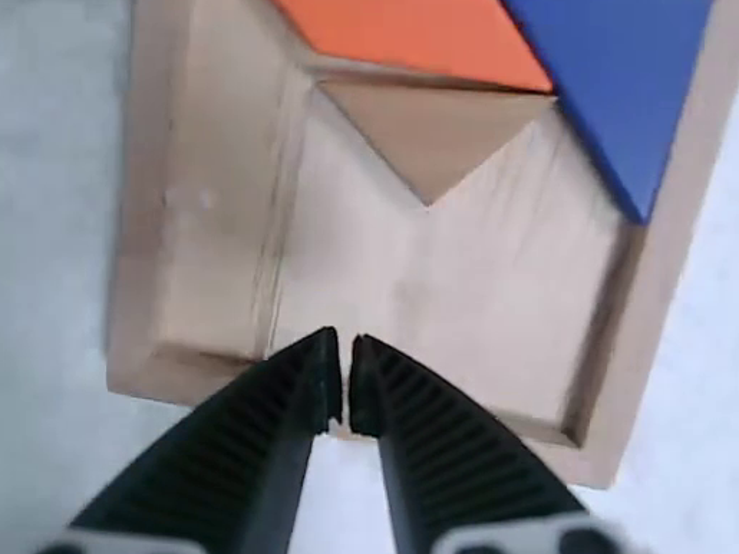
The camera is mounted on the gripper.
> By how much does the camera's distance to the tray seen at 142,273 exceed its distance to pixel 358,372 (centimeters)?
3 centimeters.
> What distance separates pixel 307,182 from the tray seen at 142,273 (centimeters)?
5 centimeters.
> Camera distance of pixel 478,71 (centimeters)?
14 centimeters.
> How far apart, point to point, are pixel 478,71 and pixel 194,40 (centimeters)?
6 centimeters.
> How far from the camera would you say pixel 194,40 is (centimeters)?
14 centimeters.
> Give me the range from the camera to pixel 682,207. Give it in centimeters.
14 centimeters.
